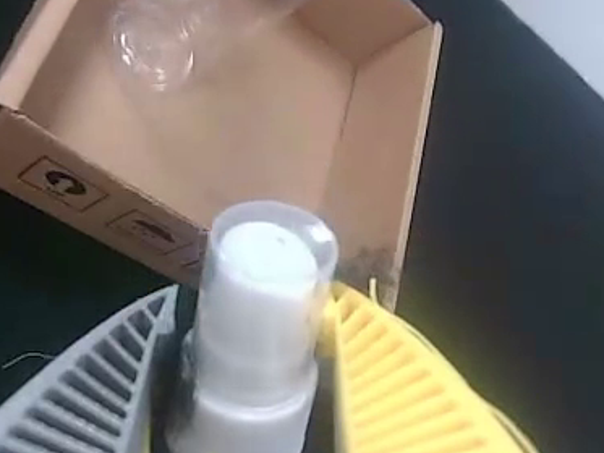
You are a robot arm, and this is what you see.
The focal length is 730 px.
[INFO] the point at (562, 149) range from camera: 49.5 cm
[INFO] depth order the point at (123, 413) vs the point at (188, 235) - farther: The point at (188, 235)
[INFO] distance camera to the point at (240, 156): 31.1 cm
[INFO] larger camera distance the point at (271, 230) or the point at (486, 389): The point at (486, 389)
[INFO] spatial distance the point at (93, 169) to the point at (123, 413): 12.5 cm
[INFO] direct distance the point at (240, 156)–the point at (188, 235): 8.5 cm
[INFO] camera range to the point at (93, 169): 21.2 cm
